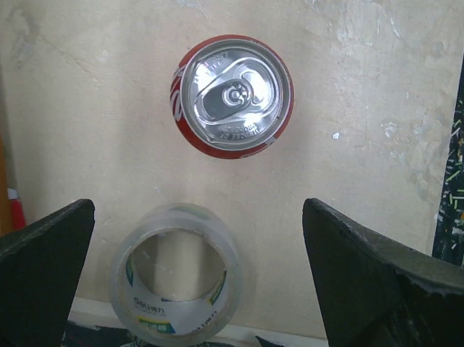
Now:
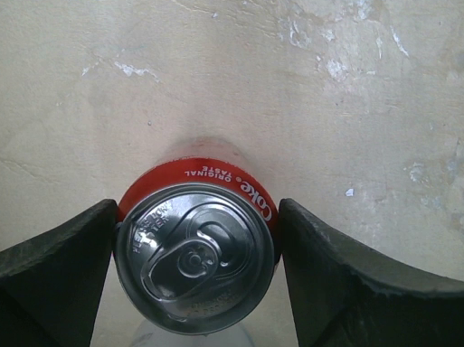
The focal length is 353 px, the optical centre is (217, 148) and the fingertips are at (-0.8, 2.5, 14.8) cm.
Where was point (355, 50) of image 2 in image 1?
[359, 23]
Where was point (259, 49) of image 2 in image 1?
[286, 7]
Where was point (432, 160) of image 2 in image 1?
[404, 123]
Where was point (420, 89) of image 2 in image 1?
[403, 64]
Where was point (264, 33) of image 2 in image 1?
out of view
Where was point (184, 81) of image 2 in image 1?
[224, 20]
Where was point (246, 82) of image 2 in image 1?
[271, 31]
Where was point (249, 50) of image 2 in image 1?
[278, 6]
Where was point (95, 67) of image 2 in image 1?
out of view
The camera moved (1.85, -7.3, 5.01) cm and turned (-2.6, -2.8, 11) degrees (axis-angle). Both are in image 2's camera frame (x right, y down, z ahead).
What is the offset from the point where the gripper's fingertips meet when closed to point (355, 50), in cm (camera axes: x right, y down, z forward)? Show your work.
Match in image 1: (359, 23)
Lens distortion: small
With the camera's turn undone = (359, 23) rotated by (2.6, 2.8, -11) degrees = (353, -26)
Shift in y = -26 - 50 = -76 px
Pixels from centre = -26 - 148 = -174 px
Depth = (focal length × move down - pixels from centre × move ahead) / shift = (353 × (-7.3) - (-174) × 5.01) / (-76) = (-2576.9 - (-871.74)) / (-76) = -1705.16 / (-76) = 22.4 cm
Right of the camera = (x - centre x) × depth / focal length = (355 - 217) × 22.4 / 353 = 8.8 cm
Down from the camera = (y - centre y) × depth / focal length = (50 - 148) × 22.4 / 353 = -6.2 cm
Offset = (right, down, depth) - fingertips = (8.8, -6.2, 22.4) - (-0.8, 2.5, 14.8) = (9.6, -8.7, 7.6) cm
Would closing now pinch that exact spot? no
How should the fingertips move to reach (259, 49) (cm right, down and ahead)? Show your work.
Match in image 1: (286, 7)
Lens distortion: small
With the camera's turn undone = (286, 7) rotated by (2.6, 2.8, -11) degrees = (275, -26)
Shift in y = -26 - 49 = -75 px
Pixels from centre = -26 - 148 = -174 px
Depth = (focal length × move down - pixels from centre × move ahead) / shift = (353 × (-7.3) - (-174) × 5.01) / (-75) = (-2576.9 - (-871.74)) / (-75) = -1705.16 / (-75) = 22.7 cm
Right of the camera = (x - centre x) × depth / focal length = (259 - 217) × 22.7 / 353 = 2.7 cm
Down from the camera = (y - centre y) × depth / focal length = (49 - 148) × 22.7 / 353 = -6.4 cm
Offset = (right, down, depth) - fingertips = (2.7, -6.4, 22.7) - (-0.8, 2.5, 14.8) = (3.5, -8.9, 7.9) cm
Would closing now pinch that exact spot? no
